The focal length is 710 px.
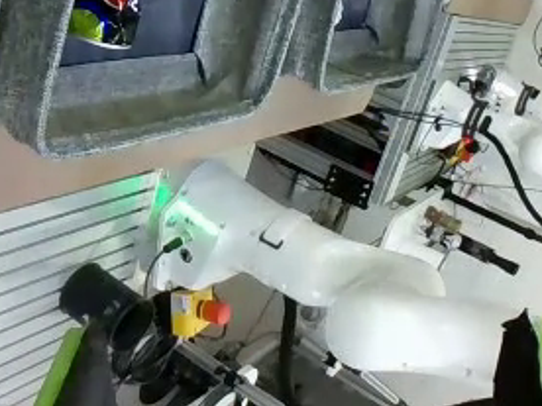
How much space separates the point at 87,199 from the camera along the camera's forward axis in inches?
33.90

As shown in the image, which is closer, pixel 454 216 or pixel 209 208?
pixel 209 208

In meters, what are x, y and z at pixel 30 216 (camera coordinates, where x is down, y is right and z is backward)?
(0.018, -0.277, -0.791)

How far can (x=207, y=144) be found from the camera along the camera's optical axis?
75.5cm

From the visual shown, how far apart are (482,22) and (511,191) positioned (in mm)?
837

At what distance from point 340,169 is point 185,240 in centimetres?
119.0

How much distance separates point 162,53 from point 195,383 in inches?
32.99

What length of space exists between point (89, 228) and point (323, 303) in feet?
1.056

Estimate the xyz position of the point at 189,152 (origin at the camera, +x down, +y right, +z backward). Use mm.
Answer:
(-53, -84, -734)

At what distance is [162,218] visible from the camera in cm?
100.7

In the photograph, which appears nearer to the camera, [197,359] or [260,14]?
[260,14]

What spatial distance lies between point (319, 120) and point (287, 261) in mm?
197

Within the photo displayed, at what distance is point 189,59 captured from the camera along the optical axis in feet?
2.098

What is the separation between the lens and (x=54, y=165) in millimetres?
563

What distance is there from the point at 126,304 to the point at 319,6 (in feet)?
1.523

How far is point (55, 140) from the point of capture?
0.457 meters

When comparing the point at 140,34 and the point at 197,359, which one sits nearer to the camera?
the point at 140,34

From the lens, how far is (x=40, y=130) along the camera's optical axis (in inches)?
16.38

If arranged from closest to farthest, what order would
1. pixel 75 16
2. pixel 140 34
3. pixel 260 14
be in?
pixel 75 16
pixel 140 34
pixel 260 14

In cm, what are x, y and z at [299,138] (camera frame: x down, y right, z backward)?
(-21.4, 9.5, -235.9)

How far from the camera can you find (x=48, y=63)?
39.6cm

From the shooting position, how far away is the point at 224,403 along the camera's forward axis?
1.273m

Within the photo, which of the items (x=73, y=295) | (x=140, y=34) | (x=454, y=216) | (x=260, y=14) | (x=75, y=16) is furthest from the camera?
(x=454, y=216)
